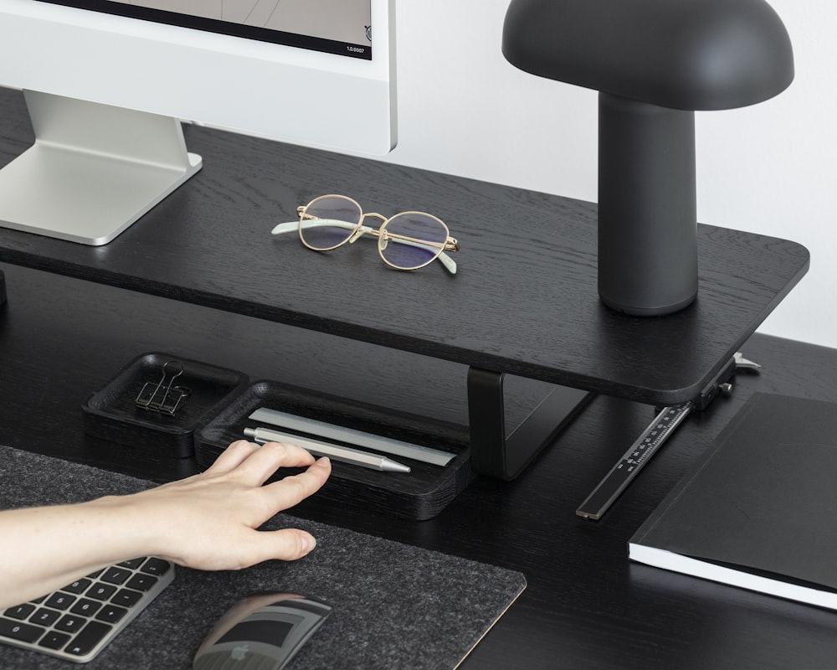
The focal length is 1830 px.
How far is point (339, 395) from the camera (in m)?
1.465
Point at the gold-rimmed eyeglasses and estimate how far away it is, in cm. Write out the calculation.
Pixel: (392, 233)
Edges: (276, 226), (459, 249)
Apparent size = √((459 − 276)² + (249 − 226)²) = 184 px
Real size ≈ 14.7 cm
Depth = focal length × real size ÷ apparent size = 1830 × 14.7 ÷ 184 = 146.2 cm
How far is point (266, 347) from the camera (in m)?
1.550
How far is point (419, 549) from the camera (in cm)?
129.5
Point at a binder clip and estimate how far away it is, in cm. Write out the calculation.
Pixel: (163, 391)
Edges: (147, 409), (182, 365)
Apparent size = √((182 − 147)² + (409 − 365)²) = 56 px
Real size ≈ 4.5 cm
Depth = focal length × real size ÷ apparent size = 1830 × 4.5 ÷ 56 = 147.1 cm
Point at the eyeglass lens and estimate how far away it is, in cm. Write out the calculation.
Pixel: (413, 239)
Edges: (381, 252), (445, 227)
Apparent size = √((445 − 381)² + (252 − 227)²) = 69 px
Real size ≈ 5.5 cm
Depth = focal length × real size ÷ apparent size = 1830 × 5.5 ÷ 69 = 145.9 cm
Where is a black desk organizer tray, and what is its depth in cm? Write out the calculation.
Pixel: (356, 478)
Edges: (220, 413), (469, 481)
Apparent size = √((469 − 220)² + (481 − 413)²) = 258 px
Real size ≈ 19.6 cm
Depth = focal length × real size ÷ apparent size = 1830 × 19.6 ÷ 258 = 139.0 cm
